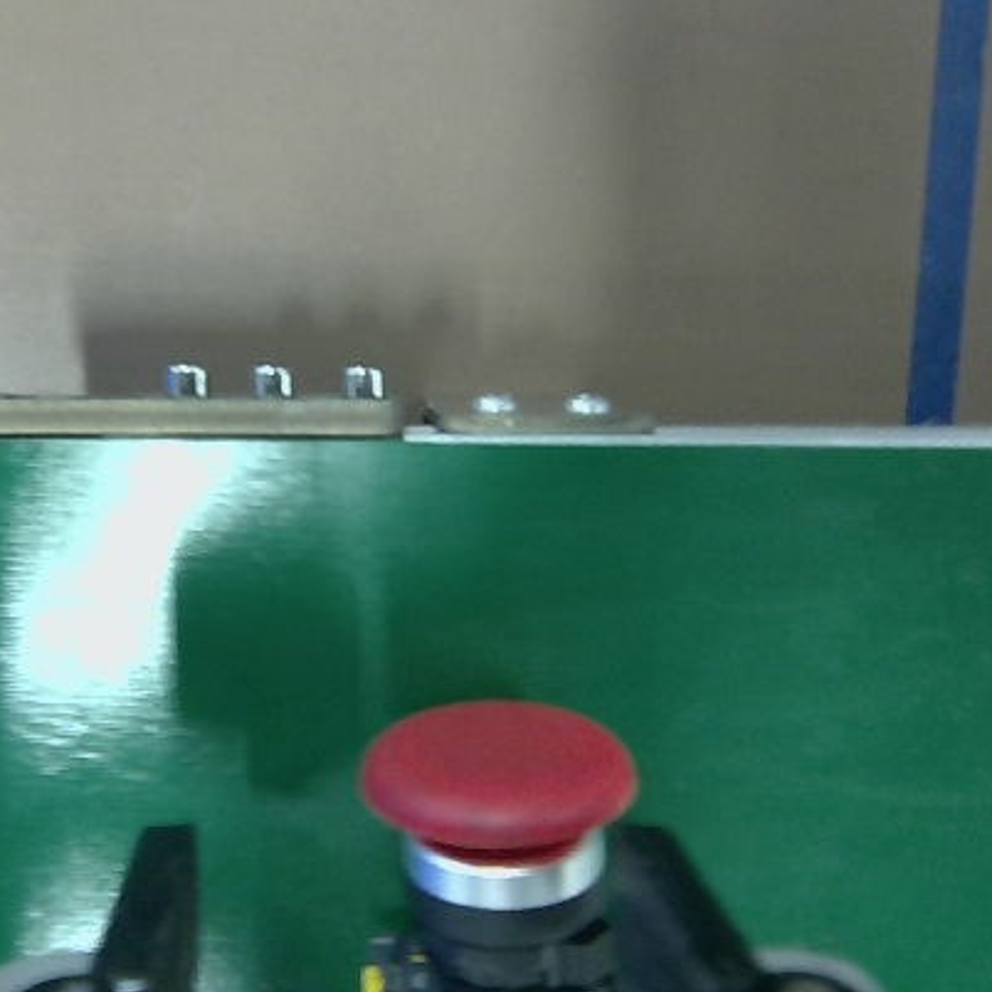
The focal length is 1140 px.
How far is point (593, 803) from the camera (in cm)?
16.3
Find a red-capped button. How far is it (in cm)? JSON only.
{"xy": [477, 776], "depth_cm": 16.8}
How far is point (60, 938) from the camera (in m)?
0.194
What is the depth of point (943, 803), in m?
0.185
